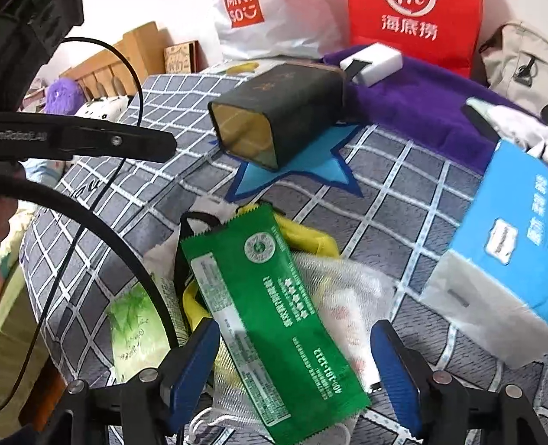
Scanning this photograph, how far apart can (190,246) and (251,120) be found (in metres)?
0.119

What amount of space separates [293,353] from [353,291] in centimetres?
4.9

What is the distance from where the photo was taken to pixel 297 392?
112 mm

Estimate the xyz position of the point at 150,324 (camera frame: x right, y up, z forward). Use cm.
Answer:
(-7.0, -5.5, 13.0)

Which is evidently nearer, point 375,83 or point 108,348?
point 108,348

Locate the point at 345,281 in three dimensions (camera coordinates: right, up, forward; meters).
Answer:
(0.040, -0.033, 0.145)

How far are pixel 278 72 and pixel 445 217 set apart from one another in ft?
0.691

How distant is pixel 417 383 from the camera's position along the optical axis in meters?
0.061

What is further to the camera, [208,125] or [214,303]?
[208,125]

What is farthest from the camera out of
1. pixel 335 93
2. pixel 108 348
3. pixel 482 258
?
pixel 335 93

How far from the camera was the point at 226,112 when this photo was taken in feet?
0.728

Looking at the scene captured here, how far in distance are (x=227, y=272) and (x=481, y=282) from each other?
13.1 centimetres

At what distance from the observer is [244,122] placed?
0.709 ft

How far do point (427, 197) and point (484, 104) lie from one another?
0.796 ft

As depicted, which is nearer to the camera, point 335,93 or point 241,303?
point 241,303

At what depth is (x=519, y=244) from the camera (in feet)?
0.307

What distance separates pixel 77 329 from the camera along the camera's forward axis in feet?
0.543

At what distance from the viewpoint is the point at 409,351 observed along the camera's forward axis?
77mm

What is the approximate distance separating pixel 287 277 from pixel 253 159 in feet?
0.477

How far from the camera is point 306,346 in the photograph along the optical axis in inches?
4.83

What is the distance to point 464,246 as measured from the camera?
104mm

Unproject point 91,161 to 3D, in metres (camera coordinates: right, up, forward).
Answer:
(-0.271, 0.098, 0.321)

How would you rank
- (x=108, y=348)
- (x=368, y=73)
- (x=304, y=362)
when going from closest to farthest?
1. (x=304, y=362)
2. (x=108, y=348)
3. (x=368, y=73)
